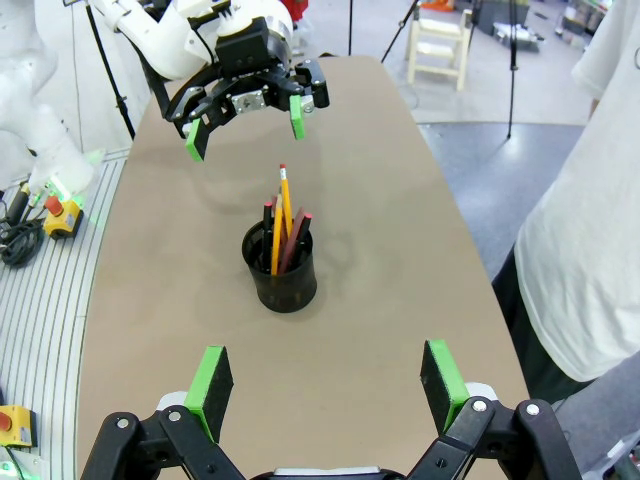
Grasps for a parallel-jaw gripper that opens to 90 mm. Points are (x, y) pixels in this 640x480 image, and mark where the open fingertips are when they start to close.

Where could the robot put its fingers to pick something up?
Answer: [[247, 288], [321, 273]]

